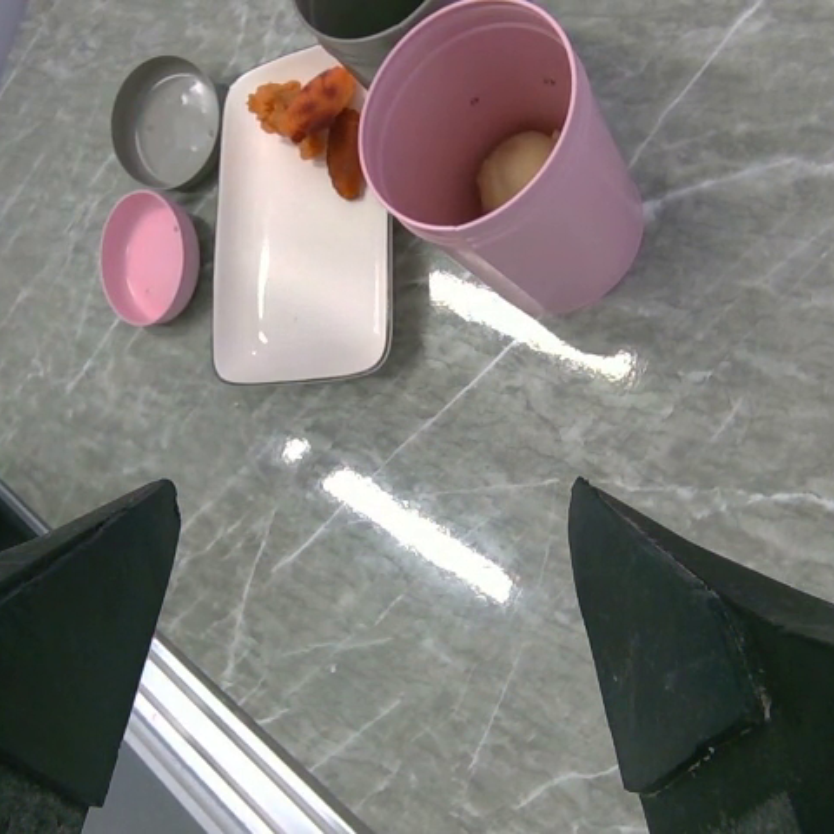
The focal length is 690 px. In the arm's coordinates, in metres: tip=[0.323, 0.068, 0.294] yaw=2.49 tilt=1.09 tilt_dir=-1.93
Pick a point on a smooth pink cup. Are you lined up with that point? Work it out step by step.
Smooth pink cup: pixel (490, 70)
Where the gripper would land if lowered vertically: (625, 504)
Error right in the picture ≈ -0.036 m
Error up in the picture ≈ 0.220 m
Picture right, in the arm's axes = (cos(yaw), sin(yaw)) = (cos(2.49), sin(2.49)) = (-0.795, 0.606)
Picture up, in the arm's axes = (-sin(yaw), cos(yaw)) = (-0.606, -0.795)
Move = error right × picture right + error up × picture up = -0.036 × (-0.795, 0.606) + 0.220 × (-0.606, -0.795) = (-0.105, -0.197) m
Target = tip + move = (0.323, 0.068) + (-0.105, -0.197) = (0.218, -0.129) m
Distance to move = √((-0.105)² + (-0.197)²) = 0.223 m
Lined up (within 0.02 m)? 0.223 ≥ 0.02, so no
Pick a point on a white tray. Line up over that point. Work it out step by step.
White tray: pixel (301, 252)
Where the gripper would land if lowered vertically: (625, 504)
Error right in the picture ≈ -0.224 m
Error up in the picture ≈ 0.189 m
Picture right, in the arm's axes = (cos(yaw), sin(yaw)) = (cos(2.49), sin(2.49)) = (-0.795, 0.606)
Picture up, in the arm's axes = (-sin(yaw), cos(yaw)) = (-0.606, -0.795)
Move = error right × picture right + error up × picture up = -0.224 × (-0.795, 0.606) + 0.189 × (-0.606, -0.795) = (0.064, -0.286) m
Target = tip + move = (0.323, 0.068) + (0.064, -0.286) = (0.387, -0.218) m
Distance to move = √(0.064² + (-0.286)²) = 0.293 m
Lined up before moving (within 0.02 m)? 0.293 ≥ 0.02, so no
